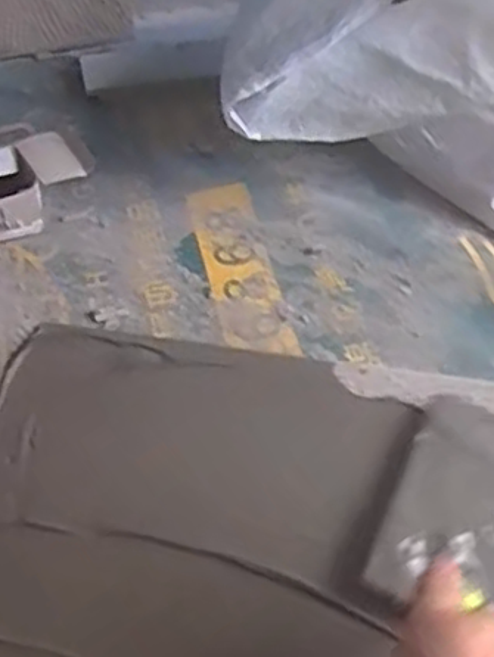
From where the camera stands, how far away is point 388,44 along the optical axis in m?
0.858

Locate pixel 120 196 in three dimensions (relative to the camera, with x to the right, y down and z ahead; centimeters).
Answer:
(-13.4, -14.0, 91.7)

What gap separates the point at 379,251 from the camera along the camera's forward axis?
2.940ft

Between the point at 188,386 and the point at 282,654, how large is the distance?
0.220m

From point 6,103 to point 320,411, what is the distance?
1.797ft

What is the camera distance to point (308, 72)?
0.851 metres

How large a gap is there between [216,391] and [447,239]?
32.9 centimetres

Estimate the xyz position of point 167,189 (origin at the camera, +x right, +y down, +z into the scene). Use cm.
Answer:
(-8.5, -14.9, 92.7)

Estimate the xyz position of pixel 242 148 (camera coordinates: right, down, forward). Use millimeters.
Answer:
(-5, -198, 959)

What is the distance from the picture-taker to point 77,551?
616mm

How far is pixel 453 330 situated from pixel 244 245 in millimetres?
217

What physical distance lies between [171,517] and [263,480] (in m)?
0.075

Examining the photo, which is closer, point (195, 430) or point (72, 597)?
point (72, 597)

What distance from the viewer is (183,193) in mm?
926

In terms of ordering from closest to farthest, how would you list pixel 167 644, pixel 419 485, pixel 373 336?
1. pixel 167 644
2. pixel 419 485
3. pixel 373 336

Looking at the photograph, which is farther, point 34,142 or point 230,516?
point 34,142

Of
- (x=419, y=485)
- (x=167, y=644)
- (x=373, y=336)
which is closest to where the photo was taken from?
(x=167, y=644)

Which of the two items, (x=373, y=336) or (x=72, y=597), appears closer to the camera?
(x=72, y=597)

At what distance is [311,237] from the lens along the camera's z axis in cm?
90.1

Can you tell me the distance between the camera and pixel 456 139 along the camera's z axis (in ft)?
2.945

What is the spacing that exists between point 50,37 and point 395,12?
0.439 meters

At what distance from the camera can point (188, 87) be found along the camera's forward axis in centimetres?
102.8

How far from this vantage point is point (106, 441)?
2.237 feet
